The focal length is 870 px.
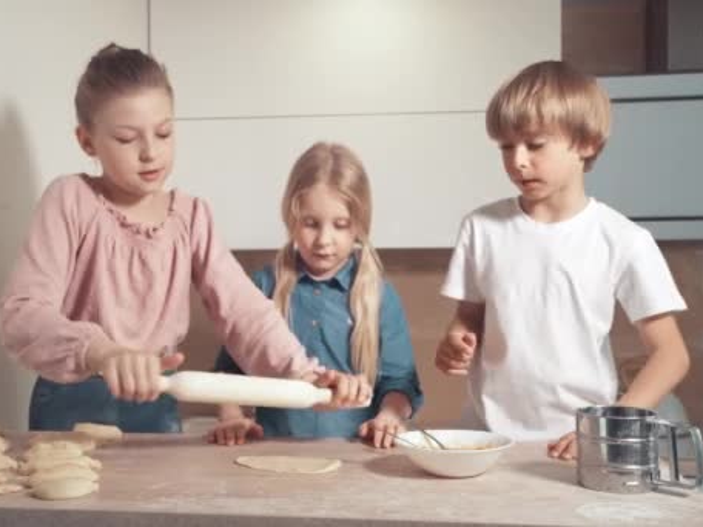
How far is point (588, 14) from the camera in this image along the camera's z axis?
194 cm

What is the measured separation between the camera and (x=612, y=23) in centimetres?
193

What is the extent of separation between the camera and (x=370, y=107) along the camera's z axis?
71.8 inches

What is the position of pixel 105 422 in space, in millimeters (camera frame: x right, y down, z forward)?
(-343, 223, 1207)

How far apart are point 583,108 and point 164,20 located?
3.25 feet

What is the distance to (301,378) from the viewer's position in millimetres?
1109

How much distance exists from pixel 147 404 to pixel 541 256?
1.97 ft

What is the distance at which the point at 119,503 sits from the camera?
30.7 inches

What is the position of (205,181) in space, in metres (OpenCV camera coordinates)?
(-0.31, -0.18, 1.87)

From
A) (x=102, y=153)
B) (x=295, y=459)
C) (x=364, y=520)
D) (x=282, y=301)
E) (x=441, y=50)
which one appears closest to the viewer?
(x=364, y=520)

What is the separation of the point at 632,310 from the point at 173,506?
2.31 ft

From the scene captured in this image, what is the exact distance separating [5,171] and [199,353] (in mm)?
1056

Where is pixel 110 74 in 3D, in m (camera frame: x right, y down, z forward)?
(-0.33, -0.26, 1.18)

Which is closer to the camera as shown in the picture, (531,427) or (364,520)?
(364,520)

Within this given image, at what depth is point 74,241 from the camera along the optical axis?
3.79 feet

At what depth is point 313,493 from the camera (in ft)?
2.67

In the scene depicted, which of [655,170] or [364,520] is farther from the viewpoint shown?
[655,170]

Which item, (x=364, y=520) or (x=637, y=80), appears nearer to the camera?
(x=364, y=520)

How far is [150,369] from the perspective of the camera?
0.86 m

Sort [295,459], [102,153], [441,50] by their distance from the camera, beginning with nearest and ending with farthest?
[295,459], [102,153], [441,50]

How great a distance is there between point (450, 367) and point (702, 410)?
1172 mm

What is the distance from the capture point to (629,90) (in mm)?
1844

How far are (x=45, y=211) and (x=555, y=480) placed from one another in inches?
28.6
